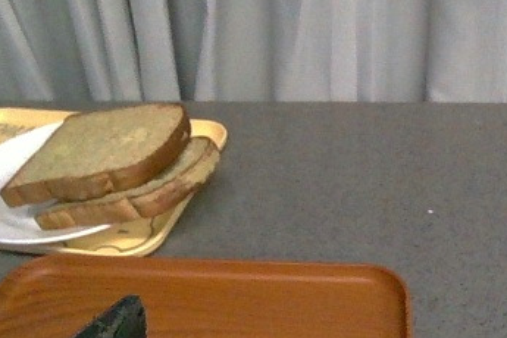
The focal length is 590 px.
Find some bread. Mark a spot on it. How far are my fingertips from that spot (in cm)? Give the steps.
Where the fingertips would meet: at (385, 314), depth ≈ 10.0 cm
Bread: at (102, 153), depth ≈ 46.8 cm
Ahead = object depth - fingertip depth = 46.8 - 10.0 = 36.8 cm
Right of the fingertips ≈ -19.9 cm
Down from the fingertips ≈ -4.6 cm
Total distance = √(ahead² + right² + down²) = √(36.8² + (-19.9)² + (-4.6)²) = 42.1 cm
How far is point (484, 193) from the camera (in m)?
0.544
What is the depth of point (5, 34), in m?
0.686
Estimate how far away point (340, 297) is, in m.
0.429
